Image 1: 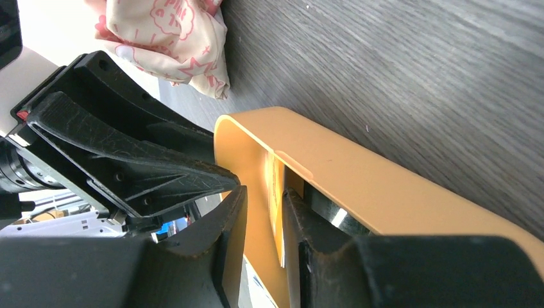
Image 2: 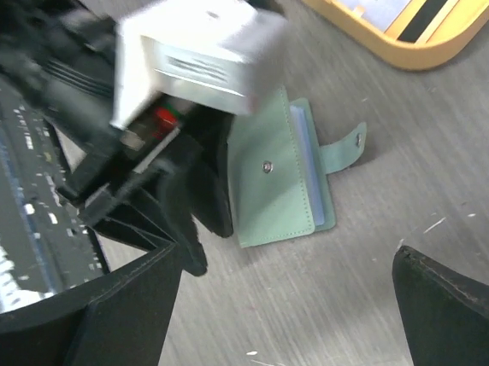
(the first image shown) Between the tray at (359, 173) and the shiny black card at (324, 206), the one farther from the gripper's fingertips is the tray.
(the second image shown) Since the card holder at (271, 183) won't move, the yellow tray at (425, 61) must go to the left in the image to meet it.
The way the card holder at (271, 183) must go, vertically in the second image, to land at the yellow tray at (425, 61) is up.
